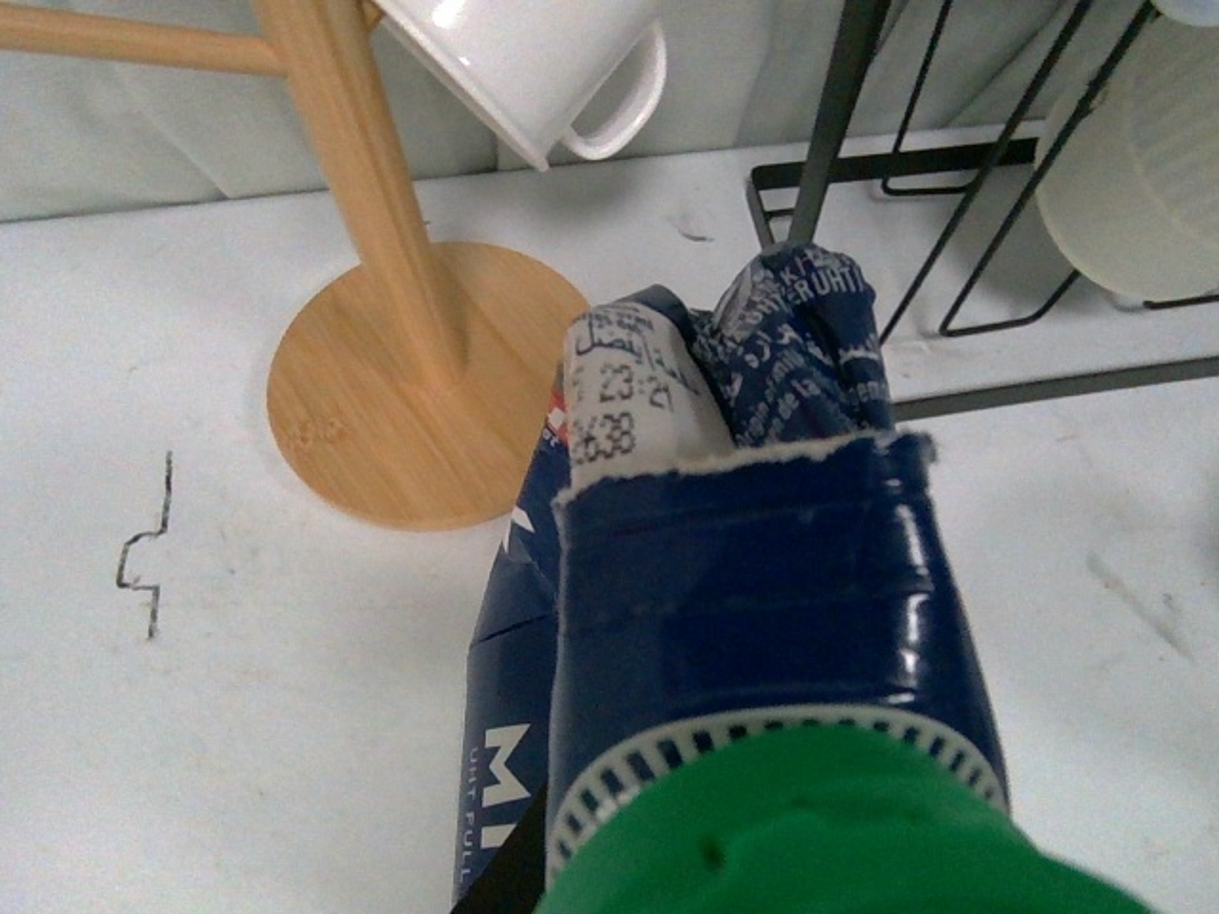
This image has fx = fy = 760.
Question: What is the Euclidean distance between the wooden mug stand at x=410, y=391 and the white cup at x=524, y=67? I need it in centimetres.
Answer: 13.3 centimetres

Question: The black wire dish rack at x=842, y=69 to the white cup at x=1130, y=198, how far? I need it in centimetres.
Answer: 8.7 centimetres

